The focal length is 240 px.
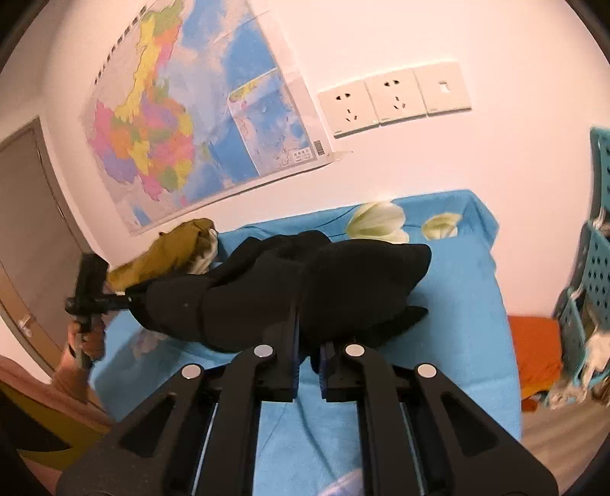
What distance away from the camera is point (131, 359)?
36.6 cm

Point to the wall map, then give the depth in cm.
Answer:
[198, 115], 42.5 cm

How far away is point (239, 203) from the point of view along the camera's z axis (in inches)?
21.73

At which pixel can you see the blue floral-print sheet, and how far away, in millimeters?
(461, 305), 237 millimeters

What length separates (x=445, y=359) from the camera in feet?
0.648

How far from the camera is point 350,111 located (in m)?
0.352

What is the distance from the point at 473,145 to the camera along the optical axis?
306 mm

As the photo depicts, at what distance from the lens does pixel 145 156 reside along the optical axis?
543mm

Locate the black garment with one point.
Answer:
(305,290)

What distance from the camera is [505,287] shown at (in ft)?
1.465

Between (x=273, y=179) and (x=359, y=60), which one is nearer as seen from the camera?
(x=359, y=60)

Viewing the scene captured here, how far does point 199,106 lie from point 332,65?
0.979 feet

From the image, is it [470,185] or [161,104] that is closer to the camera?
[470,185]

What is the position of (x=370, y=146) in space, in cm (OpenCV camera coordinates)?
(10.9, -17.4, 37.9)

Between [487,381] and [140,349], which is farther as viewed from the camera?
[140,349]

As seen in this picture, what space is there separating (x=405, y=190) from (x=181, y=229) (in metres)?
0.540

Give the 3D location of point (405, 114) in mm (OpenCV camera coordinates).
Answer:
(159, -215, 319)

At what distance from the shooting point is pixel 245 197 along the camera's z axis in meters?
0.535

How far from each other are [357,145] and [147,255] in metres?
0.562

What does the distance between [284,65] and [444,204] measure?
1.257 ft
